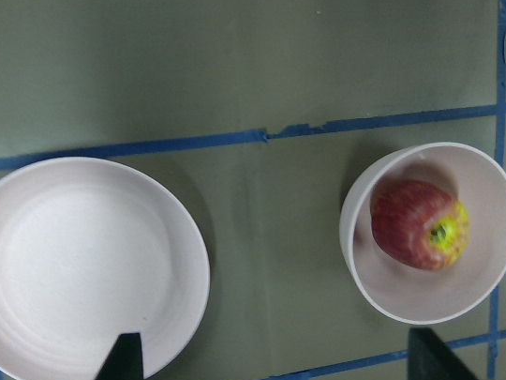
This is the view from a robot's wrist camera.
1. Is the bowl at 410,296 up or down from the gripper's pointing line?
down
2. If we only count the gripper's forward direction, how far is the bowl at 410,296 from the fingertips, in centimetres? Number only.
21.4
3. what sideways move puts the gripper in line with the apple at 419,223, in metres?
right: 0.132
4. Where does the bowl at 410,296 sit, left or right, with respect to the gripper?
right
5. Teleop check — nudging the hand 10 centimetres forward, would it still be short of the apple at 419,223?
Yes
